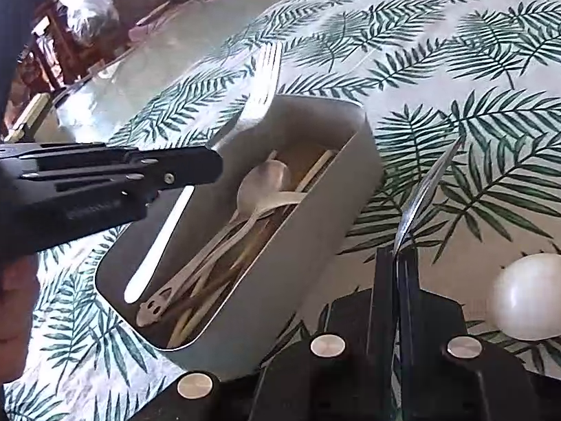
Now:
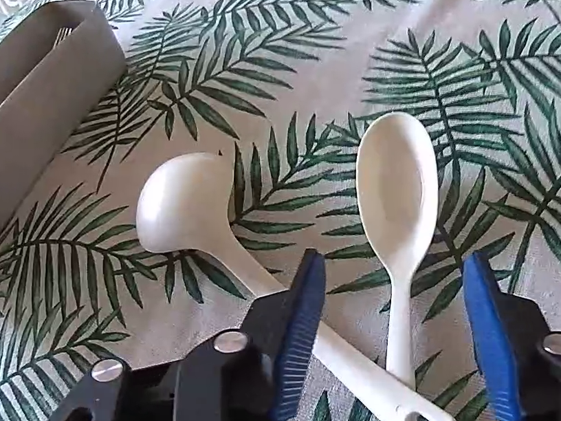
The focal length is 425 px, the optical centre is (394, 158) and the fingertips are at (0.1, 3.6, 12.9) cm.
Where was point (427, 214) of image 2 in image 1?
out of view
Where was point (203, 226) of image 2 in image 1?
out of view
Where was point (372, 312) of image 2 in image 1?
out of view
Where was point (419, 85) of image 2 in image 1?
out of view
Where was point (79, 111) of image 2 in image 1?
[351, 214]
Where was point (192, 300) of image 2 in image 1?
out of view
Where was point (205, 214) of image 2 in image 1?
out of view
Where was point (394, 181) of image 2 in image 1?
out of view
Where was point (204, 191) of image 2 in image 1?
out of view
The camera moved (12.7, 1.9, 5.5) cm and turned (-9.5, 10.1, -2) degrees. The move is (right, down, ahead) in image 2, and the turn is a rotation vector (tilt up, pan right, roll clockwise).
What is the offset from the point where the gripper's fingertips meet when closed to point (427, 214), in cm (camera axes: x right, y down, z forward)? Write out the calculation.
Same point in image 1: out of view, so can't triangulate
Depth by eye ≈ 15.6 cm
Right of the camera = (x − centre x) × depth / focal length = (427 − 394) × 15.6 / 425 = 1.2 cm
Down from the camera = (y − centre y) × depth / focal length = (214 − 158) × 15.6 / 425 = 2.1 cm
Offset = (right, down, depth) − fingertips = (1.2, 2.1, 15.6) − (0.1, 3.6, 12.9) = (1.1, -1.5, 2.7) cm
Between the fingers? no
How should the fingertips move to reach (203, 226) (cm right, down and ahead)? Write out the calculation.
Same point in image 1: out of view, so can't triangulate
Depth by eye ≈ 14.9 cm
Right of the camera ≈ -7.3 cm
Down from the camera ≈ 2.6 cm
Offset = (right, down, depth) − fingertips = (-7.3, 2.6, 14.9) − (0.1, 3.6, 12.9) = (-7.4, -1.0, 2.0) cm
Between the fingers? no
